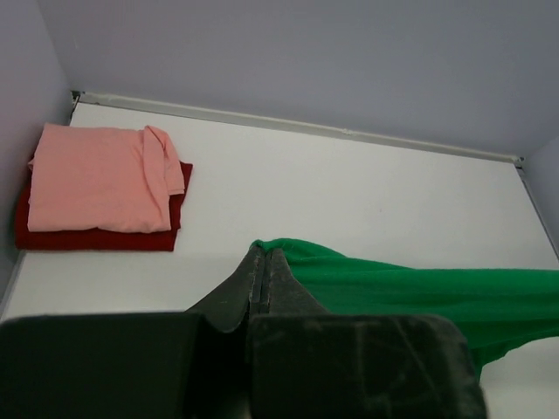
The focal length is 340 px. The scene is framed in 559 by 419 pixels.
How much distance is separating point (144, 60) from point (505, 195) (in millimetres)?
899

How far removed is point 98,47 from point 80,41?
29mm

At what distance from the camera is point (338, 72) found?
69.8cm

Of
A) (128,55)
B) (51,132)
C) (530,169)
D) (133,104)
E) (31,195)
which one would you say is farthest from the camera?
(530,169)

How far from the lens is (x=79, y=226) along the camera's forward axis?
0.524m

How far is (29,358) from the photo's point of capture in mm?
32

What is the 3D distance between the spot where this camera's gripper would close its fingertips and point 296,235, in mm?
514

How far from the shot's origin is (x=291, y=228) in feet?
2.188

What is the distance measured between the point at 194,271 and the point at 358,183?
40.5 centimetres

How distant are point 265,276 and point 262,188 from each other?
1.946ft

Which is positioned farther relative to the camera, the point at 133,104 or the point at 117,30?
the point at 133,104

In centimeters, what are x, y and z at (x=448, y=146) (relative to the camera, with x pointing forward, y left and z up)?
(90.3, -44.3, 18.2)

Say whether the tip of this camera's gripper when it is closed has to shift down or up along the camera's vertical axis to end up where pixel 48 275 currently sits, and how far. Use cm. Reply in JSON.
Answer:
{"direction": "down", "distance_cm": 7.8}

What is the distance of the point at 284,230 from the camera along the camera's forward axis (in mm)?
661

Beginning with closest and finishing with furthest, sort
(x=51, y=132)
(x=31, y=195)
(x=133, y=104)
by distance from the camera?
(x=31, y=195)
(x=51, y=132)
(x=133, y=104)

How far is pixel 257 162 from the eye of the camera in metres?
0.724

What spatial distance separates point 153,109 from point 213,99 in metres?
0.131

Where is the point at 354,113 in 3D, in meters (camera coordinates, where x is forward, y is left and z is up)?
(0.797, -0.169, 0.235)

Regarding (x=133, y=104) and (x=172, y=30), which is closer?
(x=172, y=30)

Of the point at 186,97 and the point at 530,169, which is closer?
the point at 186,97

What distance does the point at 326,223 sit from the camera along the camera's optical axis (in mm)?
691

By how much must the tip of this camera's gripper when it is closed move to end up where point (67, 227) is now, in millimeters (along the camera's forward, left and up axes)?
(370, 323, -4)

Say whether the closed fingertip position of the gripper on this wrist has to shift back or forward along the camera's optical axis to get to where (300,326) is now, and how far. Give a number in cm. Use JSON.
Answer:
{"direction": "back", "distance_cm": 11.6}

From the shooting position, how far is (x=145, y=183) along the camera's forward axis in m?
0.588

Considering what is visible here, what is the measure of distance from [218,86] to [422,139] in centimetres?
52.8

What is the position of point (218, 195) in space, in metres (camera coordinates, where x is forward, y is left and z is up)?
(0.665, 0.123, 0.038)

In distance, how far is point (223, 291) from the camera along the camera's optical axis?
9.4 centimetres
